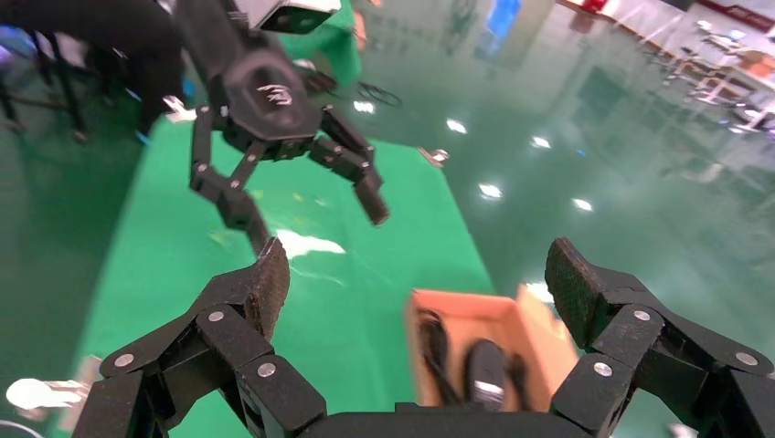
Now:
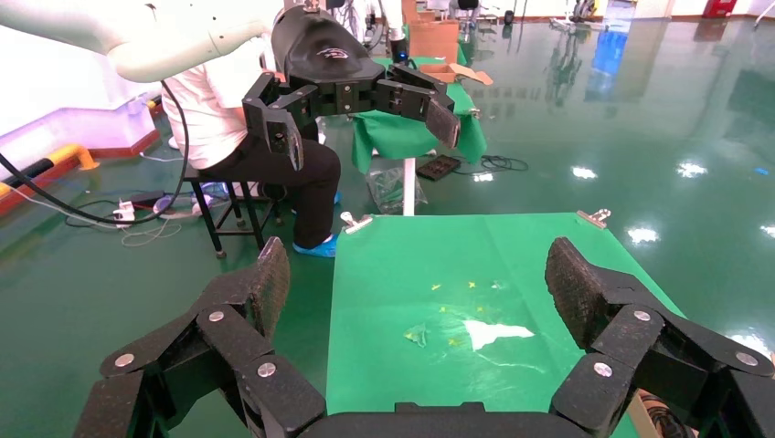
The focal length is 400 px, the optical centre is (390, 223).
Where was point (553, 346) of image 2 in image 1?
[358, 262]
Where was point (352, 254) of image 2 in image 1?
[170, 147]
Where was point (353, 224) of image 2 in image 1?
[178, 112]
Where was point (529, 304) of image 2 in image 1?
[347, 222]
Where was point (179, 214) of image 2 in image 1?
out of view
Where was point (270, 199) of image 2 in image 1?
[98, 72]
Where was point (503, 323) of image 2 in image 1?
[316, 236]
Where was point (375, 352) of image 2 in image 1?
[168, 248]
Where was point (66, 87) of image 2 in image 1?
out of view
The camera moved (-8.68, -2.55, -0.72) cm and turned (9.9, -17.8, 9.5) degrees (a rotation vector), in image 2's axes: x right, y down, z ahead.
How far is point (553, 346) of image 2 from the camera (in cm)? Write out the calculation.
Same point in image 1: (358, 262)
Lens distortion: small
Corrected for the turn = (358, 262) rotated by (-9.9, 17.8, -9.5) degrees = (498, 330)
Parallax in x = 498 − 553 = -55 px
Pixels from centre = 498 − 390 = 108 px
Depth = (focal length × move right − pixels from centre × move ahead) / parallax = (400 × (-8.68) − 108 × (-0.72)) / (-55) = (-3472 − (-77.76)) / (-55) = -3394.24 / (-55) = 61.7 cm
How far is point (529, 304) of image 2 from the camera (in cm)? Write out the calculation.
Same point in image 1: (347, 222)
Lens distortion: small
Corrected for the turn = (347, 222) rotated by (-9.9, 17.8, -9.5) degrees = (479, 289)
Parallax in x = 479 − 529 = -50 px
Pixels from centre = 479 − 390 = 89 px
Depth = (focal length × move right − pixels from centre × move ahead) / parallax = (400 × (-8.68) − 89 × (-0.72)) / (-50) = (-3472 − (-64.08)) / (-50) = -3407.92 / (-50) = 68.2 cm
